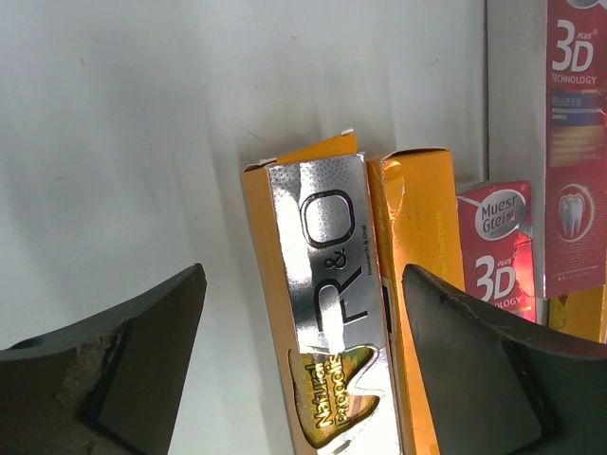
Please determine whether pixel 282,78 is closer to the camera than pixel 14,89.
A) Yes
B) No
B) No
Which is closer to the camera if you compare pixel 440,393 and pixel 503,334?
A) pixel 440,393
B) pixel 503,334
B) pixel 503,334
Estimate depth: pixel 183,311.
A) 12.6 cm
B) 2.5 cm
C) 4.2 cm
D) 7.3 cm
A) 12.6 cm
For the log: distance between pixel 282,78 and pixel 183,311?
A) 25.0 cm
B) 12.6 cm
B) 12.6 cm
